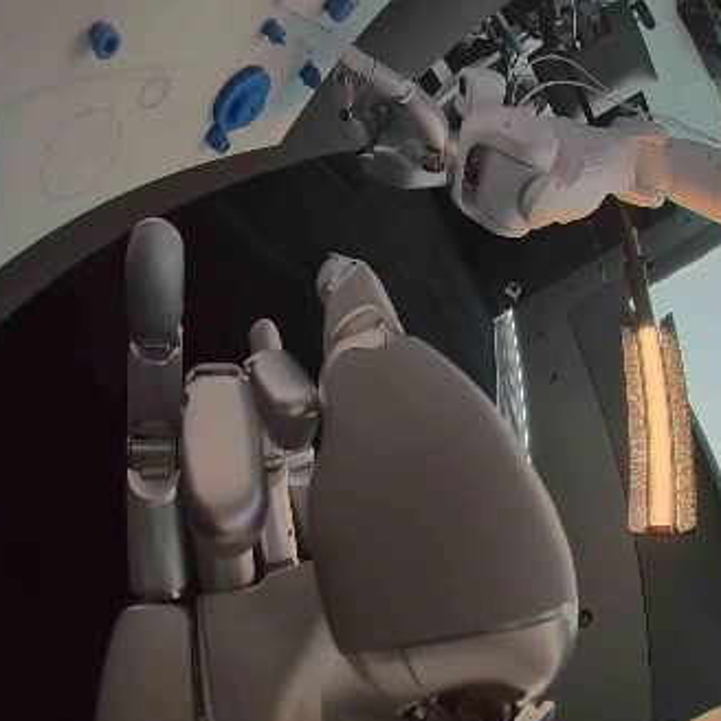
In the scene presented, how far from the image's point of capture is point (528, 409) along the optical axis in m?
1.708

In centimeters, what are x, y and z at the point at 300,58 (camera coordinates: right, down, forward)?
(-6.2, -26.5, 25.7)

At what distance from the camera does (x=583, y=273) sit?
6.811 feet

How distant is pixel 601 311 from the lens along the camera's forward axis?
5.614 ft

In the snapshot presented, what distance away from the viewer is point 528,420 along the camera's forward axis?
1.663 m

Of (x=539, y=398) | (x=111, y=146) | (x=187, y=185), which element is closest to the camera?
(x=111, y=146)

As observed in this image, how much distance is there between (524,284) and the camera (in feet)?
8.091

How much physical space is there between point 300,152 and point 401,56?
24.0cm

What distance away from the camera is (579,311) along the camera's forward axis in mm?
1875

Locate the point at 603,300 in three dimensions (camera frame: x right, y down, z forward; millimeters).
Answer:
(1790, -384, 1752)

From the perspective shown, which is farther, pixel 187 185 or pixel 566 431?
pixel 566 431

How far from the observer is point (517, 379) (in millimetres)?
1951

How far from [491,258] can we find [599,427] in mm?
1620

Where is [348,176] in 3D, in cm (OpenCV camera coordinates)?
(-5.3, -71.3, 133.4)

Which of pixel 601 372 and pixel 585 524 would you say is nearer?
pixel 585 524

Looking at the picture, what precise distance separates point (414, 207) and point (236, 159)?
6.029ft

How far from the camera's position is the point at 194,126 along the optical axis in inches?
8.69

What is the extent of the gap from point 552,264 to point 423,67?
92.96 inches

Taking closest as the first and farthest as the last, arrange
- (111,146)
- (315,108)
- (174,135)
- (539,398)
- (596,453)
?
1. (111,146)
2. (174,135)
3. (315,108)
4. (596,453)
5. (539,398)

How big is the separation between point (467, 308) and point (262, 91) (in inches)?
87.35

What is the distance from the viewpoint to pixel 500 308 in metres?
2.624

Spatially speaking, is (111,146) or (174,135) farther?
(174,135)

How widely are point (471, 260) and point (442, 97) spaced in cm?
144.0
